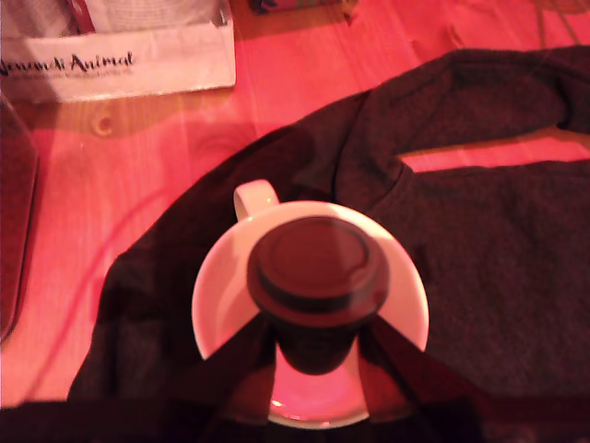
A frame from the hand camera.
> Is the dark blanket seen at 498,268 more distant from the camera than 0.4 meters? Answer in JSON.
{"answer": false}
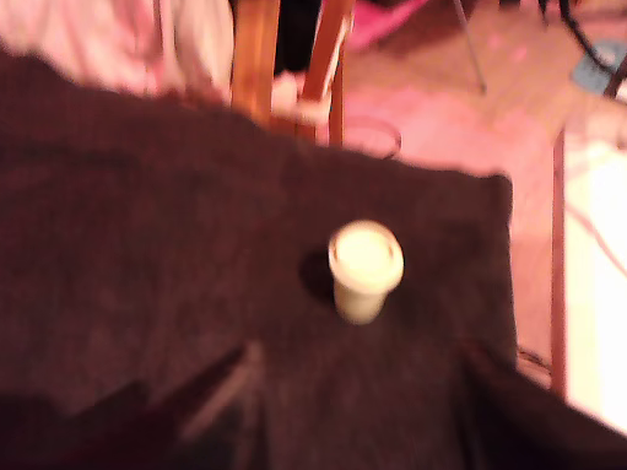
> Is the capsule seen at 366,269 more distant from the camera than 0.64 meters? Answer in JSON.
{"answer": false}
